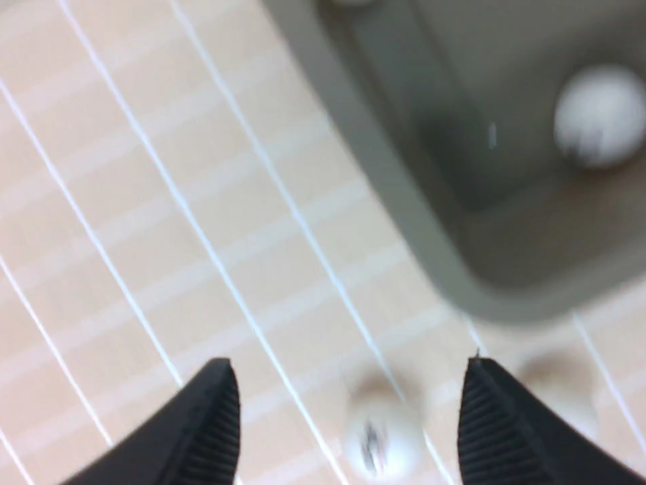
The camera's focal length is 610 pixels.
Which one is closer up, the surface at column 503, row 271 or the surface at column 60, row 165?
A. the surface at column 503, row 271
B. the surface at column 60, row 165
A
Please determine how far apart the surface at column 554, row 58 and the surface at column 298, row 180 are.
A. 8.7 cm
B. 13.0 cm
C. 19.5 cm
B
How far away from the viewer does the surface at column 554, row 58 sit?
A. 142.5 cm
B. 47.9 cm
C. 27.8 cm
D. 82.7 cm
C
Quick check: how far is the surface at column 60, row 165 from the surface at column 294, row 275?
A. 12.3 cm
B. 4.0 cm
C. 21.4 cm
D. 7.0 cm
A
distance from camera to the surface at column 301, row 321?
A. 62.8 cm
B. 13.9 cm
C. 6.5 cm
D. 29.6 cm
D
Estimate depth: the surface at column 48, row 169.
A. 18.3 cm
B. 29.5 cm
B
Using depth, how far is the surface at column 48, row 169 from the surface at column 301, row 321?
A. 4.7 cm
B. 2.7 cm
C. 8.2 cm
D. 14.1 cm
D
